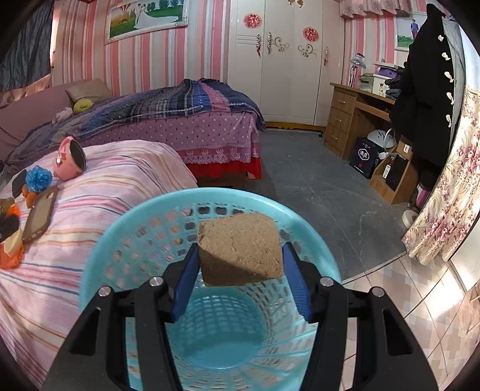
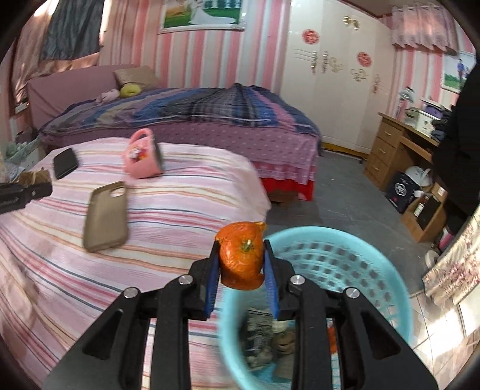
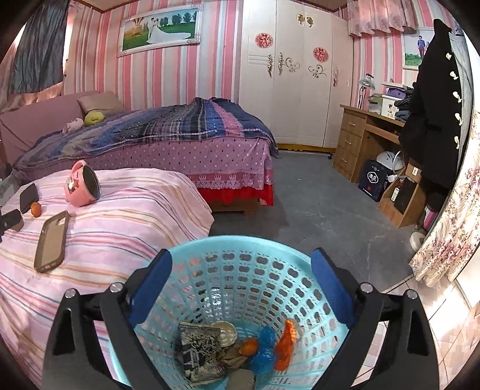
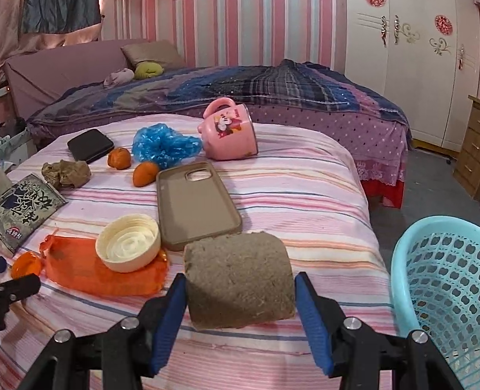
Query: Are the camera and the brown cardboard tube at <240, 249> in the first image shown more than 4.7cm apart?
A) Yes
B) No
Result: A
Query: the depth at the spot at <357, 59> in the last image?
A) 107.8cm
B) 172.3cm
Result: B
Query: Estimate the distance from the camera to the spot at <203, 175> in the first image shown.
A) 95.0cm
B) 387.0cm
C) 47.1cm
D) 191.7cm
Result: A
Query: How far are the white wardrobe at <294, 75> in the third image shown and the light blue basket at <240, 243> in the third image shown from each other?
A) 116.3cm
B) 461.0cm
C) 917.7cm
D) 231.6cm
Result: D
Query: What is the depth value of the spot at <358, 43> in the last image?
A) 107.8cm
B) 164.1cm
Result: B
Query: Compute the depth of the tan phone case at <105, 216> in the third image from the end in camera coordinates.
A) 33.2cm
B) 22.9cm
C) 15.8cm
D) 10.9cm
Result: B
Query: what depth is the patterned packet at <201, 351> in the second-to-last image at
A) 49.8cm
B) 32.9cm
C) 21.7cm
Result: C
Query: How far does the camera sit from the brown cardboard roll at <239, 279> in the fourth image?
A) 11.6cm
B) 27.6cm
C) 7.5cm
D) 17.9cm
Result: A
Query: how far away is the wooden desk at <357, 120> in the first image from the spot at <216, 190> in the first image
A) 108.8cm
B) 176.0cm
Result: B
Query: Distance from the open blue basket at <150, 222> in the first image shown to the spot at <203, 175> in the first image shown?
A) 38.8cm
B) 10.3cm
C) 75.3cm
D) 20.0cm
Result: C
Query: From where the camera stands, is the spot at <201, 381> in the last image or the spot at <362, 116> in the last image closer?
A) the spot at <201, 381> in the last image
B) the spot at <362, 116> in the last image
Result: A
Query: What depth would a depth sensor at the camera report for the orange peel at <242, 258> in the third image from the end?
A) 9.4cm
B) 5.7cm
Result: A
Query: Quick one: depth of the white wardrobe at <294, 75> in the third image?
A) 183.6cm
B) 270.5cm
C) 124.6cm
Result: A
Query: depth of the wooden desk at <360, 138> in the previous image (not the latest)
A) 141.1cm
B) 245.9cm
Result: A
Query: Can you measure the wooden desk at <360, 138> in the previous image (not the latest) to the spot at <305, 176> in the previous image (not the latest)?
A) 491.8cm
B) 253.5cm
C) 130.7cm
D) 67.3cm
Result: D
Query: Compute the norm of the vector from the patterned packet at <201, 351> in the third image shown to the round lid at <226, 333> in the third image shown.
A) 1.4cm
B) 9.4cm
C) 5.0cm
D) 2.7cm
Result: B
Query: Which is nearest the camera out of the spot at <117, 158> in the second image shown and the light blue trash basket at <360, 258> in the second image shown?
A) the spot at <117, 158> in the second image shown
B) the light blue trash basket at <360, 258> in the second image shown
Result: B
